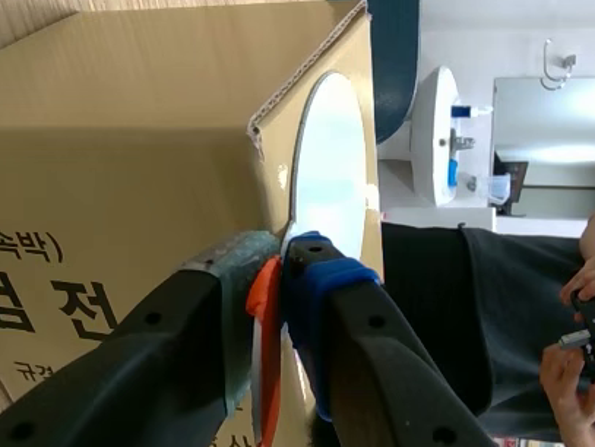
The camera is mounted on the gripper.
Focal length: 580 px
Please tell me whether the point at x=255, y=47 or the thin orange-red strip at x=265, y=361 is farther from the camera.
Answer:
point at x=255, y=47
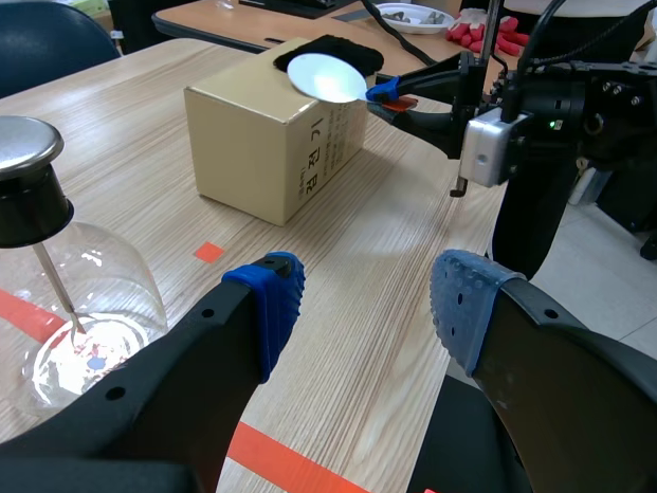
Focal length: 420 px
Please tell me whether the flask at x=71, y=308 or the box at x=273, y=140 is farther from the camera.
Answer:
box
